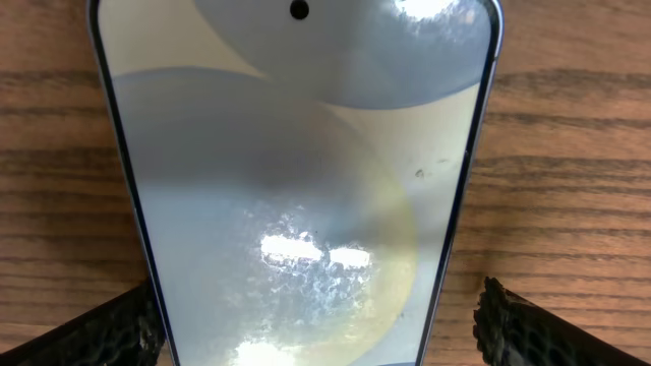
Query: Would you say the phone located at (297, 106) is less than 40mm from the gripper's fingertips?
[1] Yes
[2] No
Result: [2] No
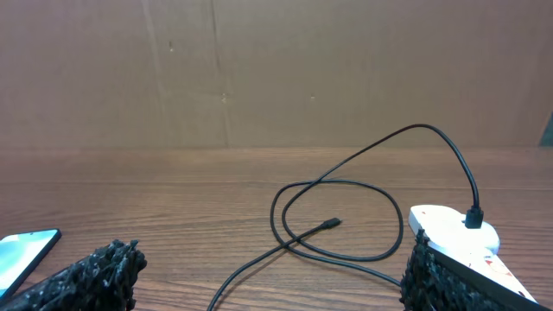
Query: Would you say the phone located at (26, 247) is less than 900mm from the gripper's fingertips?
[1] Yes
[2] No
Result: [1] Yes
